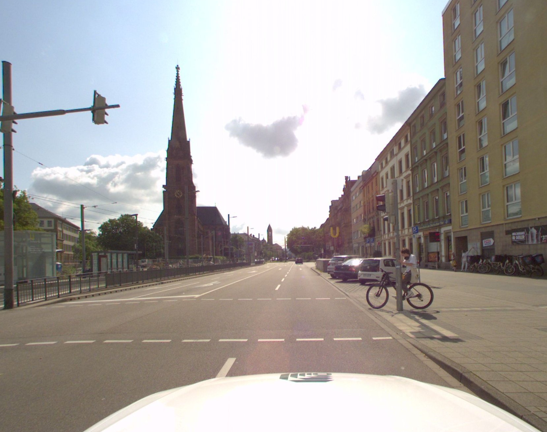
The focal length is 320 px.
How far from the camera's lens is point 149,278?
2353 centimetres

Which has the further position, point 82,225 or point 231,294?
point 82,225

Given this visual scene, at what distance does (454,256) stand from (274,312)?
69.9 ft

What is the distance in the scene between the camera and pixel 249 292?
1402 centimetres

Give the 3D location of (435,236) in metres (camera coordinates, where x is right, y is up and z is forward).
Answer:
(15.32, -1.92, 28.82)

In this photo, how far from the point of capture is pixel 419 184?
114 feet

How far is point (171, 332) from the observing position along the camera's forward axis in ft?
21.3

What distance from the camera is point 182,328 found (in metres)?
6.73

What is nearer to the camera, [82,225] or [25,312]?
[25,312]

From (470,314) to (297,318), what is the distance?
4270 mm

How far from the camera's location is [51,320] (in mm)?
8725

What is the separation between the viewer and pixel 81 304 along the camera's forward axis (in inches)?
504

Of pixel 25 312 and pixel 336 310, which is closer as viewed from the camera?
pixel 336 310

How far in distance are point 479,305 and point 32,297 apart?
644 inches

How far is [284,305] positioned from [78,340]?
5.50 meters

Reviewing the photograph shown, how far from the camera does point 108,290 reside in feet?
59.2

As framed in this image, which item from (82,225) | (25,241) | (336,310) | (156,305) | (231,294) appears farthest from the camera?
(82,225)

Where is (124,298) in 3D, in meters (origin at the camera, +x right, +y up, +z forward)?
(-6.45, -3.61, 14.37)

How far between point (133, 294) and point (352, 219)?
65626mm

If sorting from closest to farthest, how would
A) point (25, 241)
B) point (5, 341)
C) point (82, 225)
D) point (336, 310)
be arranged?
point (5, 341) → point (336, 310) → point (25, 241) → point (82, 225)

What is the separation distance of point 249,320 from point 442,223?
27024 mm

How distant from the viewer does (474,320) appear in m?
6.53

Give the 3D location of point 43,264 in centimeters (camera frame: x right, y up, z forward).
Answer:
(-2012, -436, 2995)
